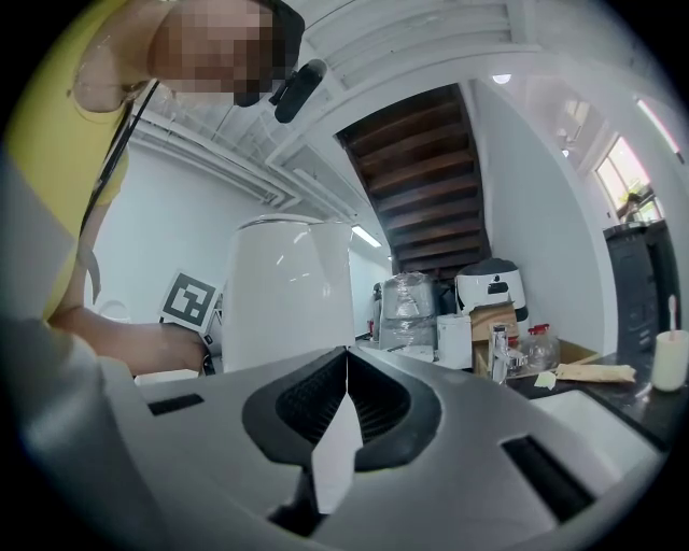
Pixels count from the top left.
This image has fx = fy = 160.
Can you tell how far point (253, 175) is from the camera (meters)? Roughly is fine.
about 1.75 m
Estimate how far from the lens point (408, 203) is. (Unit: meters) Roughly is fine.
about 1.79 m
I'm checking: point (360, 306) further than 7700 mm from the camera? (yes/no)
no
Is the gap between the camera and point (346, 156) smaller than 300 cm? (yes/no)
yes
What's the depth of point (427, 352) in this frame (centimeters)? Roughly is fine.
about 103 cm
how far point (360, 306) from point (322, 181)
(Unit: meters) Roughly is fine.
about 3.00 m
